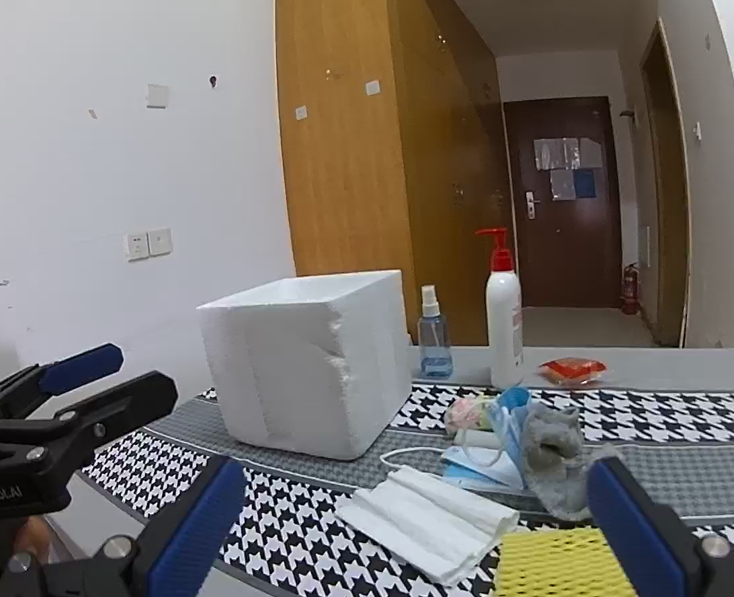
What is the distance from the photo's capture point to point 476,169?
2.55 meters

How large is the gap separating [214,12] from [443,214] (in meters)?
1.45

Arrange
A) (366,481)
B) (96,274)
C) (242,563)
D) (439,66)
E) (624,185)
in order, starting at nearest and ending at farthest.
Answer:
(242,563) < (366,481) < (96,274) < (439,66) < (624,185)

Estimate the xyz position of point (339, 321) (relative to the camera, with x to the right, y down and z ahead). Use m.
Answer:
(-0.024, 0.020, 0.358)

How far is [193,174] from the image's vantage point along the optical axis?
4.512 feet

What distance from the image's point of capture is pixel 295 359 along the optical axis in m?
0.38

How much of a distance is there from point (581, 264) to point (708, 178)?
2348mm

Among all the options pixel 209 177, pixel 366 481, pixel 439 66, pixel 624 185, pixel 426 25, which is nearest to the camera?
pixel 366 481

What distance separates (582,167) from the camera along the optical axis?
3.32 m

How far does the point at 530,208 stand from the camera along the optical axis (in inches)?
143.55

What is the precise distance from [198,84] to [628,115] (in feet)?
10.51

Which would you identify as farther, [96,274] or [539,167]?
[539,167]

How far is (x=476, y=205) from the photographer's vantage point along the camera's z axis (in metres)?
2.55

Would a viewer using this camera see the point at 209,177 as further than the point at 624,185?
No

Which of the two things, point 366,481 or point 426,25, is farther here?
point 426,25

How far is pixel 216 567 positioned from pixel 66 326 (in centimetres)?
104.6

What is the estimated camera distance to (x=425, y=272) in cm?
173.6

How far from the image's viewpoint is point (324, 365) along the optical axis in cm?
36.3

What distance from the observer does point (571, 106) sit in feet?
10.60

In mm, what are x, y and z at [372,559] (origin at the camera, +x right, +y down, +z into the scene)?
(-1, 180, 245)

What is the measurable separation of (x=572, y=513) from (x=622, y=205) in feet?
12.54

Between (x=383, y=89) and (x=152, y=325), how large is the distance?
1.22 meters

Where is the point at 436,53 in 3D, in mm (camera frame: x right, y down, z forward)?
(334, -1342, 1936)
